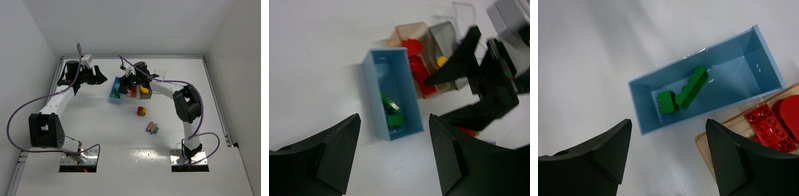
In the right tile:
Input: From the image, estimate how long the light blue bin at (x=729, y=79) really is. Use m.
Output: Around 0.166 m long.
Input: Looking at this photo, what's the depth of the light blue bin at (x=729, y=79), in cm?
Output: 23.9 cm, roughly.
